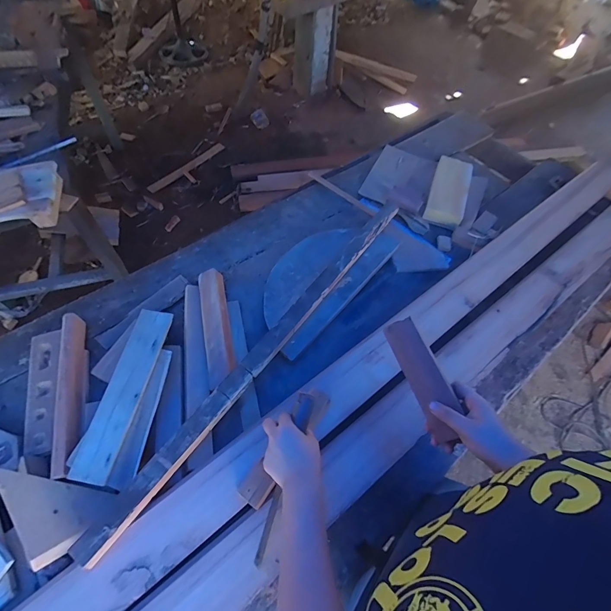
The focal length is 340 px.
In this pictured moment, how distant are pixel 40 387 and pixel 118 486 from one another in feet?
0.94

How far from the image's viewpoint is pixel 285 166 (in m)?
2.23

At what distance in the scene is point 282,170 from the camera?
7.185 feet

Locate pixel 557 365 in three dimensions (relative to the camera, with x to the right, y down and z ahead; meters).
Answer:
(1.209, 0.290, 1.642)

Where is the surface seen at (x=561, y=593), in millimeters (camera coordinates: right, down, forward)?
(142, 160, 189)

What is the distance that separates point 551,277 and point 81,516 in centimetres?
114.2

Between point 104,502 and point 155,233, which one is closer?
point 104,502

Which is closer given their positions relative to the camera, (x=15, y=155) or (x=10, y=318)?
(x=15, y=155)

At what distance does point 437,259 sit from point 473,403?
556mm

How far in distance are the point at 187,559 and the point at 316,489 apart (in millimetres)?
237

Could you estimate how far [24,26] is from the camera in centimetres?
156.7

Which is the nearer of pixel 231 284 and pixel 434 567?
pixel 434 567

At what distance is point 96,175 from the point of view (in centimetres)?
210.7

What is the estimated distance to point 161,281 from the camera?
0.87 metres

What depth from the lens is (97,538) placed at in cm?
50.9

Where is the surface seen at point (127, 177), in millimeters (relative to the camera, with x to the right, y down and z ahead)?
(-1088, -782, 2086)

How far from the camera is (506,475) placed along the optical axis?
0.29 m

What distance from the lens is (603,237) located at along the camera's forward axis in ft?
3.28

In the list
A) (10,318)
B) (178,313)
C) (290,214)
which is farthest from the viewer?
(10,318)

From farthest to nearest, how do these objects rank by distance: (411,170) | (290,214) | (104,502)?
1. (411,170)
2. (290,214)
3. (104,502)

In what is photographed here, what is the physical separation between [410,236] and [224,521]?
0.82 metres

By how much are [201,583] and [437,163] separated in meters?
1.27

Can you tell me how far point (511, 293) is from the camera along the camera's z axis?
85.3cm
